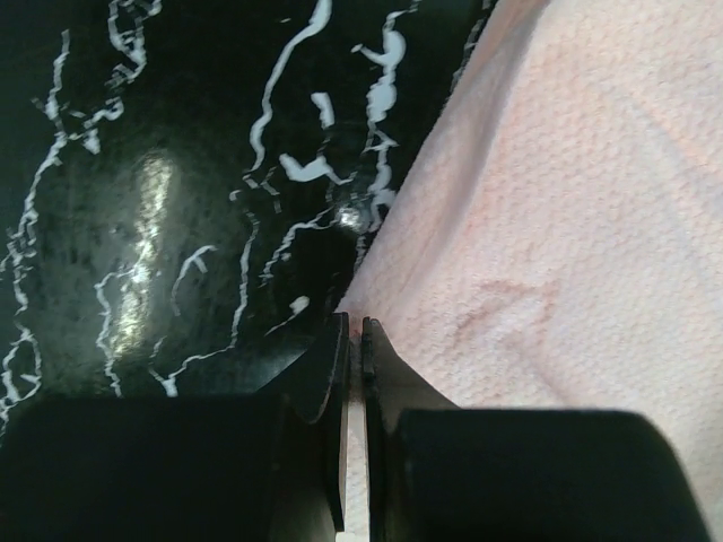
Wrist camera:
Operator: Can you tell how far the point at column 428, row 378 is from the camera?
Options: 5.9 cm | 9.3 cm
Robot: 9.3 cm
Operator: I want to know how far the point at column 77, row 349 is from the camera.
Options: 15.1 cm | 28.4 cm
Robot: 15.1 cm
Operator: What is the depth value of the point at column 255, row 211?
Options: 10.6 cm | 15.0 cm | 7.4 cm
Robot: 15.0 cm
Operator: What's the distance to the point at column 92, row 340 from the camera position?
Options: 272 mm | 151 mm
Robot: 151 mm
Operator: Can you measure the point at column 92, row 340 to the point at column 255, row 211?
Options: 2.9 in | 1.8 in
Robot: 2.9 in
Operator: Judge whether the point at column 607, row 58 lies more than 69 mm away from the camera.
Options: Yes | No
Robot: Yes
